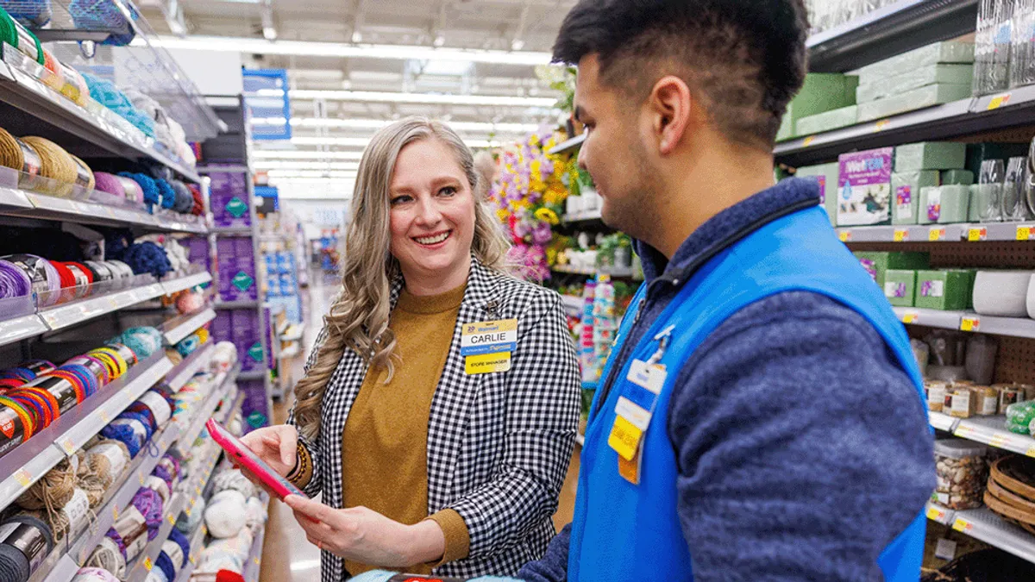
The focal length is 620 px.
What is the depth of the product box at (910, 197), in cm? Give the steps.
Endpoints: (915, 171), (915, 224)
Real size ≈ 21.9 cm
Size in pixels = 224 - 171 = 53 px
Depth = focal length × real size / size in pixels = 620 × 21.9 / 53 = 256.2 cm
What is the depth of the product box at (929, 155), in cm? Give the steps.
Endpoints: (893, 158), (965, 154)
Real size ≈ 29.2 cm
Size in pixels = √((965 - 893)² + (158 - 154)²) = 72 px
Depth = focal length × real size / size in pixels = 620 × 29.2 / 72 = 251.4 cm
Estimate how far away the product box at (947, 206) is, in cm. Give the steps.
Endpoints: (919, 204), (969, 204)
Real size ≈ 19.4 cm
Size in pixels = 969 - 919 = 50 px
Depth = focal length × real size / size in pixels = 620 × 19.4 / 50 = 240.6 cm
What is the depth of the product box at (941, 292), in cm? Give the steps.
Endpoints: (915, 290), (972, 290)
Real size ≈ 23.6 cm
Size in pixels = 972 - 915 = 57 px
Depth = focal length × real size / size in pixels = 620 × 23.6 / 57 = 256.7 cm
